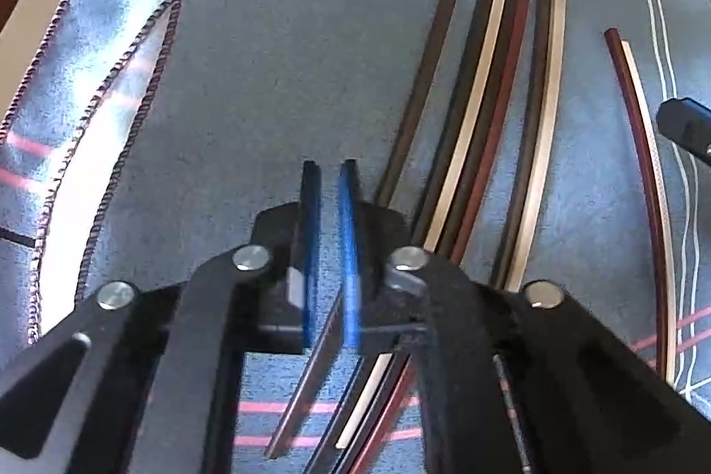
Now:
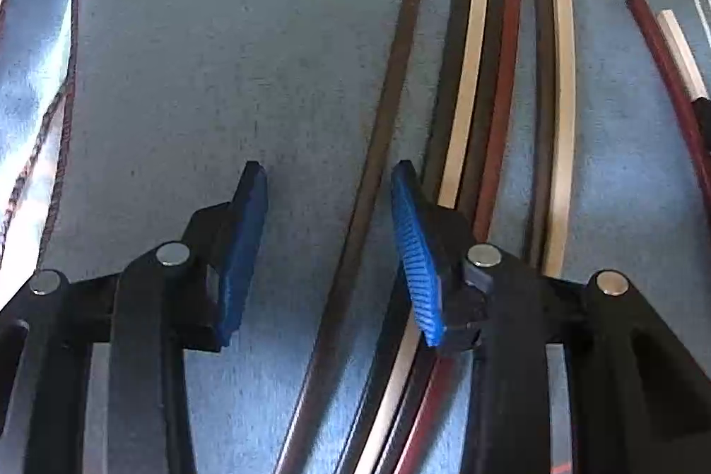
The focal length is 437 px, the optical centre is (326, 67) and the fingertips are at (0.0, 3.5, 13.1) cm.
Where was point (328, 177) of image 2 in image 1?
[367, 140]
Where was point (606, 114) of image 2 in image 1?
[577, 123]
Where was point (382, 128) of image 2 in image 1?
[416, 101]
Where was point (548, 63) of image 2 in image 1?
[539, 71]
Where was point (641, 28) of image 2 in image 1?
[613, 57]
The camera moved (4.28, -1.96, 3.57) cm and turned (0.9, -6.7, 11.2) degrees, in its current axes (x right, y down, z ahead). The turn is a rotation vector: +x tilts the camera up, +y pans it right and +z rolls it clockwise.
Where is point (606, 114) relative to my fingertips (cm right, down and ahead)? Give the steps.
In image 1: (577, 123)
Lens distortion: too large to triangulate
Estimated depth ≈ 13.6 cm
Right of the camera ≈ 10.3 cm
Down from the camera ≈ 1.7 cm
From the fingertips = (right, down, depth) - fingertips = (10.3, 1.7, 13.6) - (0.0, 3.5, 13.1) = (10.3, -1.8, 0.5) cm
Would closing now pinch that exact spot? no
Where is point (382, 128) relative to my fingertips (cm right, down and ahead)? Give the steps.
In image 1: (416, 101)
Lens distortion: small
Without the rotation = (416, 101) rotated by (-0.9, 6.7, -11.2) degrees = (476, 85)
Parallax in x = 476 - 382 = 94 px
Pixels from centre = 476 - 326 = 150 px
Depth = (focal length * move right - pixels from centre * move ahead) / parallax = (437 * 4.28 - 150 * 3.57) / 94 = (1870.36 - 535.5) / 94 = 1334.86 / 94 = 14.2 cm
Right of the camera = (x - centre x) * depth / focal length = (382 - 326) * 14.2 / 437 = 1.8 cm
Down from the camera = (y - centre y) * depth / focal length = (128 - 67) * 14.2 / 437 = 2.0 cm
From the fingertips = (right, down, depth) - fingertips = (1.8, 2.0, 14.2) - (0.0, 3.5, 13.1) = (1.8, -1.5, 1.1) cm
Would closing now pinch that exact spot? maybe
